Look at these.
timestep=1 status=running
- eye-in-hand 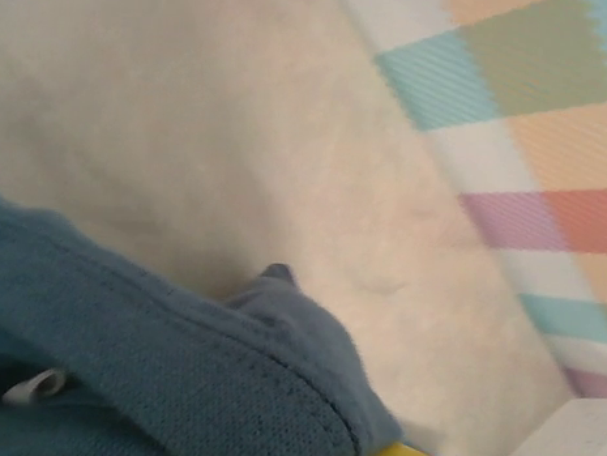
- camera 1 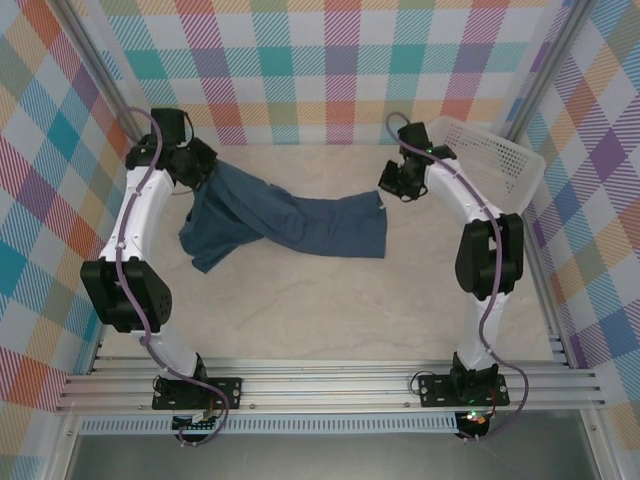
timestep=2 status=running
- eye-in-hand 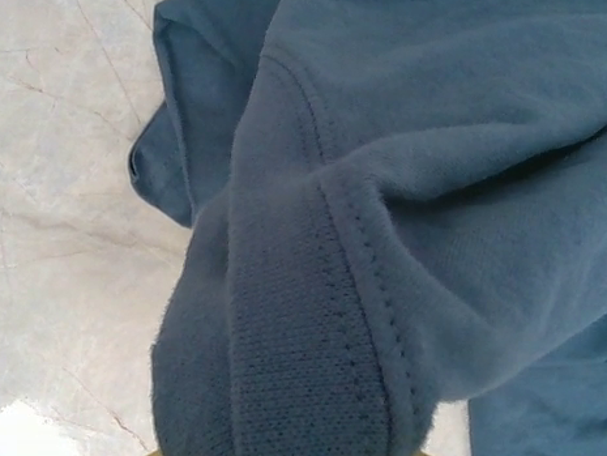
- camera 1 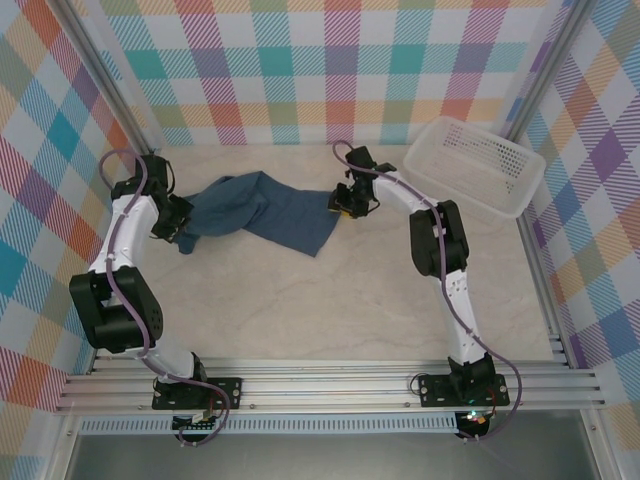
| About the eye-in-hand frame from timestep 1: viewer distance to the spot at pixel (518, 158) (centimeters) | 45.6 |
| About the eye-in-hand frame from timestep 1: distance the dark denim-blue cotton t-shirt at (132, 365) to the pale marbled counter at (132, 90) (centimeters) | 27.8 |
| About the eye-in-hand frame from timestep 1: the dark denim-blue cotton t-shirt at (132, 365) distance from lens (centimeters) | 6.8 |
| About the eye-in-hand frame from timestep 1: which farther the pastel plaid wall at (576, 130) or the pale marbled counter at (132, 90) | pastel plaid wall |
